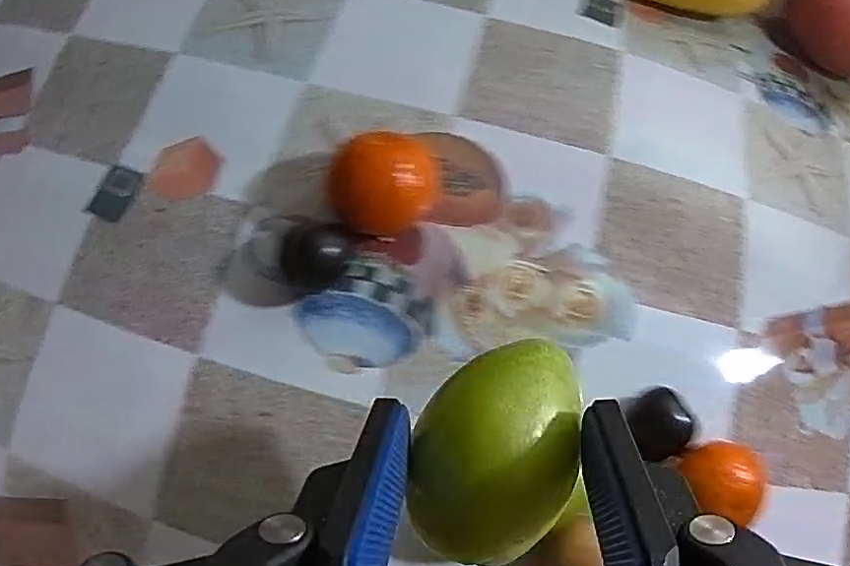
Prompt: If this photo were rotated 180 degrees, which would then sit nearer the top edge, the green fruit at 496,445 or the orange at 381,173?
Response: the green fruit

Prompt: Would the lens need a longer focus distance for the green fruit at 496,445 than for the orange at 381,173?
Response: no

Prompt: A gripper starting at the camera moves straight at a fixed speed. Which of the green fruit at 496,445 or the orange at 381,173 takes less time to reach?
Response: the green fruit

